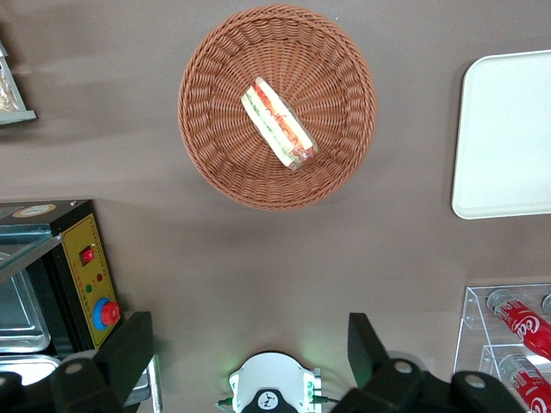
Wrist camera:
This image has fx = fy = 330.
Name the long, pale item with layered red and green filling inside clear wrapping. A wrapped sandwich
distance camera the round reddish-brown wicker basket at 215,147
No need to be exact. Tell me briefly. I'd estimate 550 millimetres.
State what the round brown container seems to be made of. Woven wicker
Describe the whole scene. A grey-brown surface holds a round woven basket with a wrapped sandwich in it and a plain white tray to the right. At the lower left is a black machine with a yellow control panel, and at the lower right are red bottles in a clear holder. Black gripper fingers and a white device show along the bottom edge.
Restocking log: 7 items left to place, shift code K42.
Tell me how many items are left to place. 7 items
